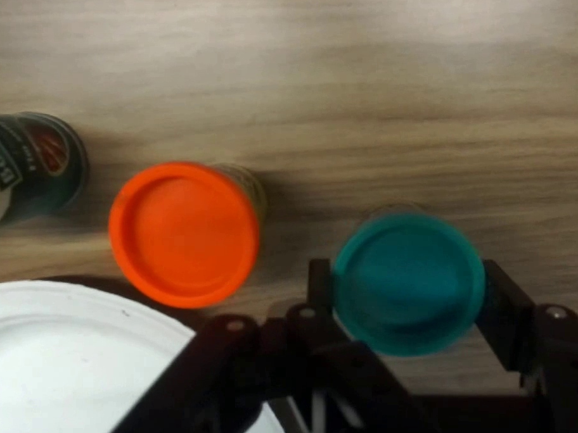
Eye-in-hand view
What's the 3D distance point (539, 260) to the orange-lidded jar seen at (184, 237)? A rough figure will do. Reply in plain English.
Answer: About 15 centimetres apart.
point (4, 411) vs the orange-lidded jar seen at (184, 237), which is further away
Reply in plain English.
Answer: That's point (4, 411).
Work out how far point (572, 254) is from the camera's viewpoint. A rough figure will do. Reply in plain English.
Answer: I'd say 19 centimetres.
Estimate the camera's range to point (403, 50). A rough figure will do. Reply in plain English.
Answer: Maybe 19 centimetres.
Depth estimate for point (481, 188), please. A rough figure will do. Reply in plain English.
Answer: I'd say 19 centimetres.
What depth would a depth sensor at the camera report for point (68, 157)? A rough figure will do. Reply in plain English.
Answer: It's roughly 21 centimetres from the lens.
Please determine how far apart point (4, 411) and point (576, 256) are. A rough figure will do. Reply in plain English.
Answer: That's roughly 30 centimetres.
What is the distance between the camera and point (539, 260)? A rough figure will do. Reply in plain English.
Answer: Its depth is about 20 centimetres.
